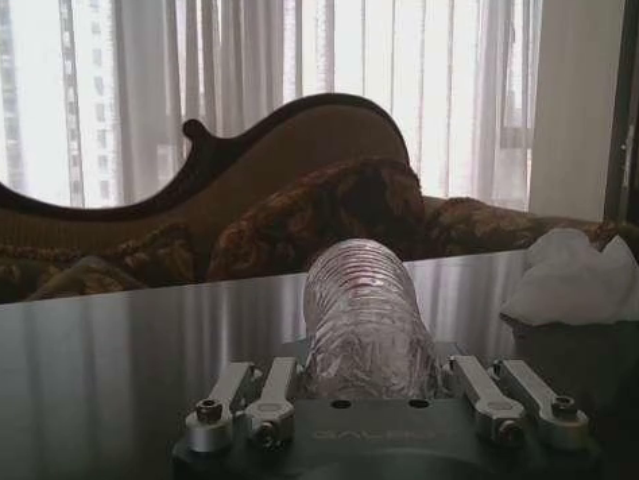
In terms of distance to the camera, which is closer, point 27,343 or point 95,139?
point 27,343

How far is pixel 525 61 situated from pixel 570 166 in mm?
981

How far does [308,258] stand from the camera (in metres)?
1.491

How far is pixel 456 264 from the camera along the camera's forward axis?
1.719ft

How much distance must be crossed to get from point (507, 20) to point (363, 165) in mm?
1792

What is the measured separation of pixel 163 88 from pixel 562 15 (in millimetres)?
1696

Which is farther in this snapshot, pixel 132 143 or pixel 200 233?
pixel 132 143

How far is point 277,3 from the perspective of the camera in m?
2.271

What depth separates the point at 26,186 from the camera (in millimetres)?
1943

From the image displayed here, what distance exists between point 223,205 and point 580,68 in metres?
1.593

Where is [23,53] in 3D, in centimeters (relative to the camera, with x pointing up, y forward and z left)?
(65.7, 187.7, 104.0)

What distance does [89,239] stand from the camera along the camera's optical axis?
4.708 ft

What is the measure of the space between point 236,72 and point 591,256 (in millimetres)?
2066

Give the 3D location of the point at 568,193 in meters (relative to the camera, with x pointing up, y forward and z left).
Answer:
(0.202, 2.250, -1.077)

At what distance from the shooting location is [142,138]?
82.79 inches

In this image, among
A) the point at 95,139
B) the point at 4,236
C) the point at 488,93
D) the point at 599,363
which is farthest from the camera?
the point at 488,93

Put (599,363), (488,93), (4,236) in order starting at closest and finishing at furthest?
(599,363)
(4,236)
(488,93)

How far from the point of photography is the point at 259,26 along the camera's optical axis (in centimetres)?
225.5

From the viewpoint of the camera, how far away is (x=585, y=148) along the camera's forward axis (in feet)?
7.064

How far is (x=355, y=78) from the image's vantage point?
249.1 centimetres

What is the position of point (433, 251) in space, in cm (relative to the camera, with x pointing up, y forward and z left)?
(-3.4, 159.5, -34.3)

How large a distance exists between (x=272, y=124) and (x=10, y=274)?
872mm
